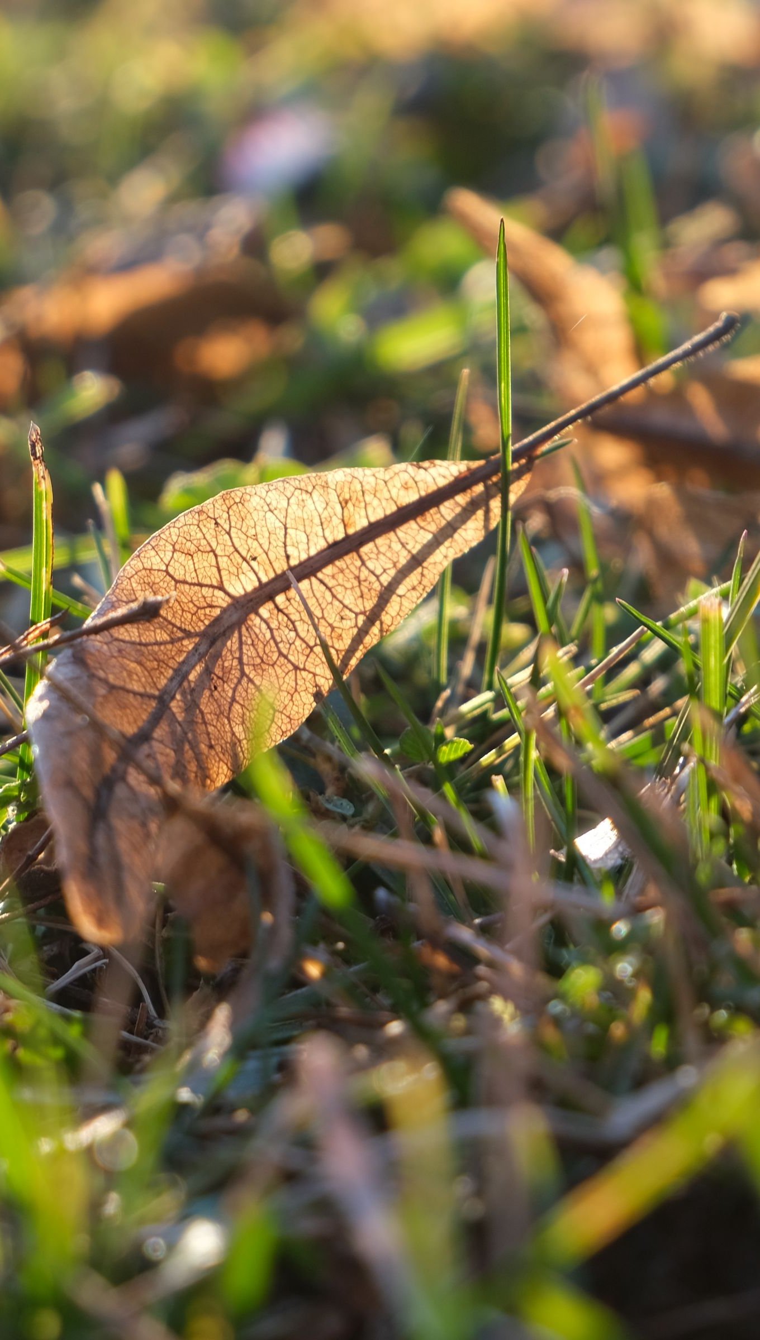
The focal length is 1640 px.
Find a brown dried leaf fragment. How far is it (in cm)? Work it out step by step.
Position in the image: (229, 653)
Edge pixels: (52, 826), (523, 464)
Span in the image = sqrt((523 - 52)**2 + (826 - 464)**2) = 594 px
True span ~ 5.1 cm
Distance from the camera = focal length * true span / span in the image = 1640 * 5.1 / 594 = 14.1 cm
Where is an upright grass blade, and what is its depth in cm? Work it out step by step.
Position in the image: (507, 457)
Edge pixels: (491, 687), (503, 220)
Span in the image = sqrt((503 - 491)**2 + (687 - 220)**2) = 467 px
True span ~ 4.1 cm
Distance from the camera = focal length * true span / span in the image = 1640 * 4.1 / 467 = 14.4 cm
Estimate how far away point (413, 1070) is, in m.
0.117
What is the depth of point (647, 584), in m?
0.191
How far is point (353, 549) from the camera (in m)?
0.147
